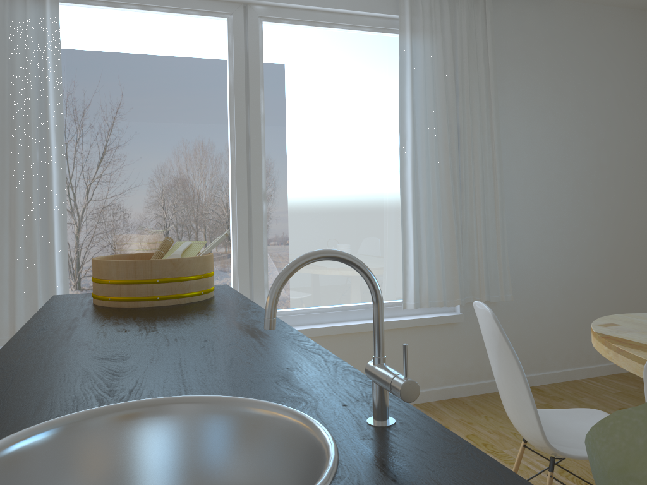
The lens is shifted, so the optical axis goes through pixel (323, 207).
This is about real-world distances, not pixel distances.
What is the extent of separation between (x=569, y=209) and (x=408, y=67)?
1.58 metres

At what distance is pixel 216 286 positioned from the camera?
2.08 m

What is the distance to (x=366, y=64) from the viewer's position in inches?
141

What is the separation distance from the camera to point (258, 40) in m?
3.31

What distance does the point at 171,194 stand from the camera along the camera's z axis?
3.16 meters

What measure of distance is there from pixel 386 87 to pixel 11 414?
3.17 metres

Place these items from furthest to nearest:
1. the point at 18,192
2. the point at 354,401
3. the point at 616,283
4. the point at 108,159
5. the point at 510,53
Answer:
the point at 616,283 → the point at 510,53 → the point at 108,159 → the point at 18,192 → the point at 354,401

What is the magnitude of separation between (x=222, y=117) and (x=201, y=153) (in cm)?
25

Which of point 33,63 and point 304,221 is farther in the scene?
point 304,221

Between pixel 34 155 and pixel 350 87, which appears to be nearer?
pixel 34 155

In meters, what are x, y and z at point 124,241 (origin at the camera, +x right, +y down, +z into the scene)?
(-1.09, 0.19, 3.07)

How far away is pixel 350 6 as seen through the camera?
3.45m

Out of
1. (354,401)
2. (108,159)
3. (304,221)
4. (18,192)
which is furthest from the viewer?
(304,221)

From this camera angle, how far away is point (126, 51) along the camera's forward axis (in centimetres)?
310

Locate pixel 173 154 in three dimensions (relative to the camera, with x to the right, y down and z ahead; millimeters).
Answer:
(-850, -299, 3167)

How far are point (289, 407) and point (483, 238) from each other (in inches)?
120

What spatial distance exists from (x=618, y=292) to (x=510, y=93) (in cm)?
168

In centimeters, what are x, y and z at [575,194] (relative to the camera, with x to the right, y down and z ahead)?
(180, -9, 399)

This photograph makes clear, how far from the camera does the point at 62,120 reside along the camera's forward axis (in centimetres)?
288

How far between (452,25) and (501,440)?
2.52 m

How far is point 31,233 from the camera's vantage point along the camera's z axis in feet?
9.00

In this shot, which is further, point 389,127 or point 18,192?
point 389,127

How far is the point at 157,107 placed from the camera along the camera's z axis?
3144 millimetres
